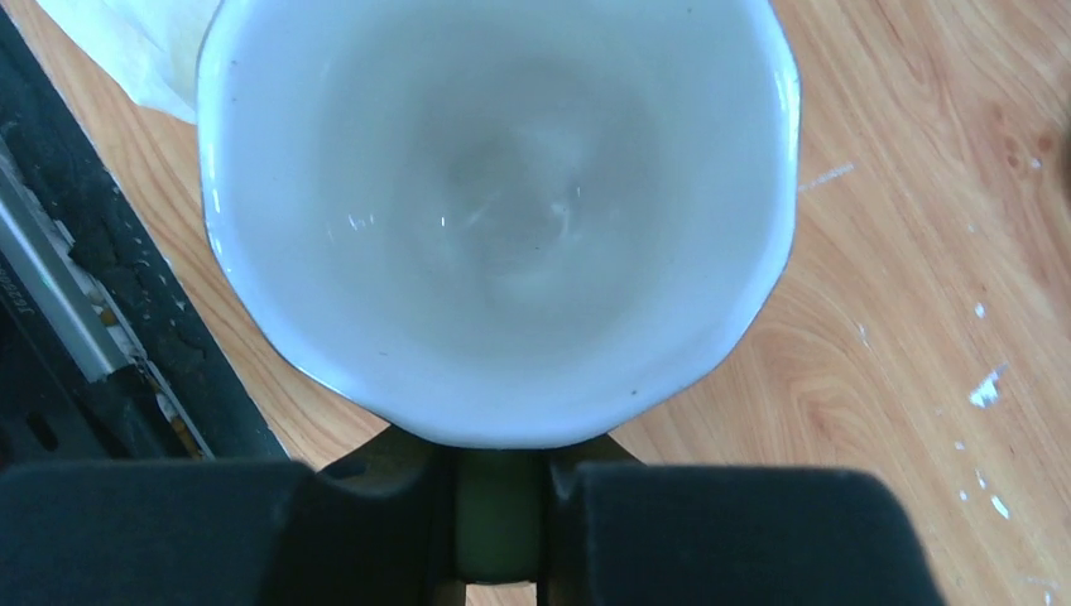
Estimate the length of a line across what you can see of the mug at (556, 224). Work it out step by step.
Physical span ≈ 8.0 cm
Opposite edges: (207, 224), (793, 224)
Span in the image = 793 − 207 = 586 px
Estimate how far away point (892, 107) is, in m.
0.179
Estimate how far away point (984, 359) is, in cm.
18.6
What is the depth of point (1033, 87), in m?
0.177
